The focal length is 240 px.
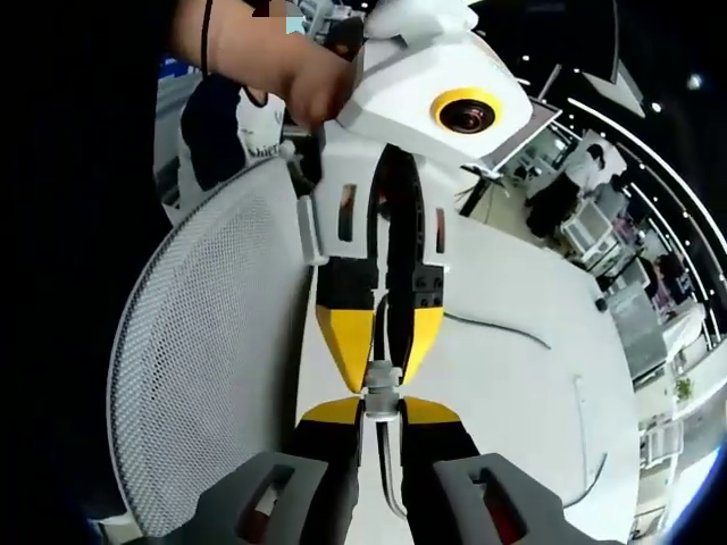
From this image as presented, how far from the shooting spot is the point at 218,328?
189mm

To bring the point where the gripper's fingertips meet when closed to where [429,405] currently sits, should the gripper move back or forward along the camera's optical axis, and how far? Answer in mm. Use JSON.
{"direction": "back", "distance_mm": 33}

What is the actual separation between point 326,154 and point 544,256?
813 mm

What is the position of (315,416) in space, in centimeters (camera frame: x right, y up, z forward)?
(-2.3, -5.3, 8.4)

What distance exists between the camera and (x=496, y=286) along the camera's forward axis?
1.514ft

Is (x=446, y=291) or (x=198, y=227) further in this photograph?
(x=446, y=291)

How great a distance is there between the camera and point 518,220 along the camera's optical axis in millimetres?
2606

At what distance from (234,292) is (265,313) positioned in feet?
0.198

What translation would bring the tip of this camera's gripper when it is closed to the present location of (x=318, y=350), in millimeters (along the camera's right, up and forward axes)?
(-71, -21, 156)

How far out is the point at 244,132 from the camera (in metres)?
0.454

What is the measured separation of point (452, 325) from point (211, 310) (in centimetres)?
33.2

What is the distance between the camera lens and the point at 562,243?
2.288m

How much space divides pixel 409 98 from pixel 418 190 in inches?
2.18

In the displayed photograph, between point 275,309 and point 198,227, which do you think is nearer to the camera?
point 198,227

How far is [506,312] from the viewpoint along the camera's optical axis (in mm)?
424

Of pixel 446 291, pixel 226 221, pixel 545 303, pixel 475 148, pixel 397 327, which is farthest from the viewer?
pixel 545 303

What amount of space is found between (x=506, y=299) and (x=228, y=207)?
1.638ft

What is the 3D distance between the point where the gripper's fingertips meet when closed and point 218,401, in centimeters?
15.9

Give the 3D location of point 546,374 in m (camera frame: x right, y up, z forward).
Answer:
(0.348, -0.183, 0.365)

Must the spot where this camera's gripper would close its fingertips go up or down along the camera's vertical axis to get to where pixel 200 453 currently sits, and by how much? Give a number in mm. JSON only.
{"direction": "down", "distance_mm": 71}

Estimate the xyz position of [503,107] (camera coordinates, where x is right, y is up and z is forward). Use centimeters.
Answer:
(5.0, 6.8, 6.4)

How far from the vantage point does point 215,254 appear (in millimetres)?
186

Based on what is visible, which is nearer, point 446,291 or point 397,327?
point 397,327

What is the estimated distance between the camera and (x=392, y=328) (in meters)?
0.133

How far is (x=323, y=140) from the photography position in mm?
91

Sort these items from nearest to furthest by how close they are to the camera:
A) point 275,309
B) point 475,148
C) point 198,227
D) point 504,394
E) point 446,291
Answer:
1. point 475,148
2. point 198,227
3. point 275,309
4. point 504,394
5. point 446,291

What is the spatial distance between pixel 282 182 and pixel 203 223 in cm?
13.0
